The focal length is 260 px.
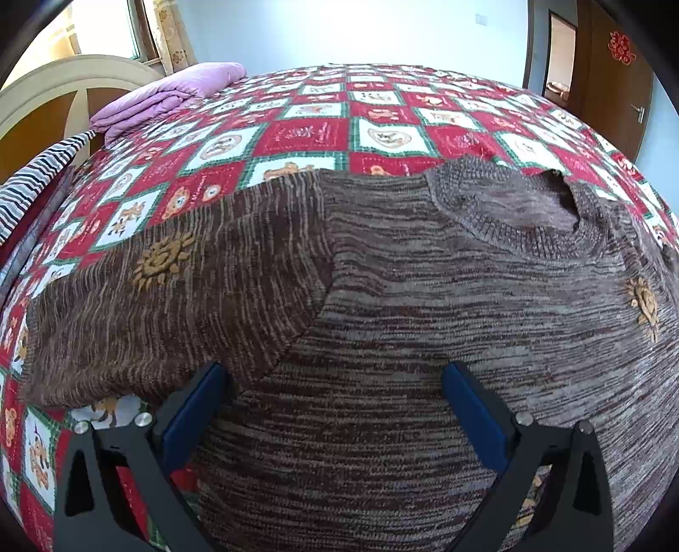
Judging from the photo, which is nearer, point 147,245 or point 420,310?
point 420,310

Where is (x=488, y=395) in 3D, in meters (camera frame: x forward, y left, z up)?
(0.073, -0.054, -0.037)

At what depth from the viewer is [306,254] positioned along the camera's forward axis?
13.5 cm

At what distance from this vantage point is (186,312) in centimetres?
12.4

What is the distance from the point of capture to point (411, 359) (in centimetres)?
10.2

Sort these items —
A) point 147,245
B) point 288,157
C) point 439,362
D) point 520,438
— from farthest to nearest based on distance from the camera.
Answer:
1. point 288,157
2. point 147,245
3. point 439,362
4. point 520,438

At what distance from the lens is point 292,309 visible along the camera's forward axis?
11.8cm

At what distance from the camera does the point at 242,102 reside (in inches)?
16.24

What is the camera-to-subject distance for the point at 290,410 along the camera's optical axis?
92 millimetres

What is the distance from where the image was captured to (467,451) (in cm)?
7.7

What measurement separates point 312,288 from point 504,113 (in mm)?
491

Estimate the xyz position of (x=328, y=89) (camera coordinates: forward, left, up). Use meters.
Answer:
(0.397, 0.007, 0.389)

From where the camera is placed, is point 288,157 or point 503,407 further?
point 288,157

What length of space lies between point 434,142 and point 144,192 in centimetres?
33.6

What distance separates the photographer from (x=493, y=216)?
154mm

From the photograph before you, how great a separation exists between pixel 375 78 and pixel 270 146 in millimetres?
451

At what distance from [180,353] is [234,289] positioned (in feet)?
0.14

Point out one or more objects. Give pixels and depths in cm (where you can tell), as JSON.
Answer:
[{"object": "headboard", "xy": [51, 94]}, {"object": "brown knitted sweater", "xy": [425, 306], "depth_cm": 11.6}, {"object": "striped pillow", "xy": [33, 178]}, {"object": "folded purple blanket", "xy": [170, 94], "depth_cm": 50.2}]
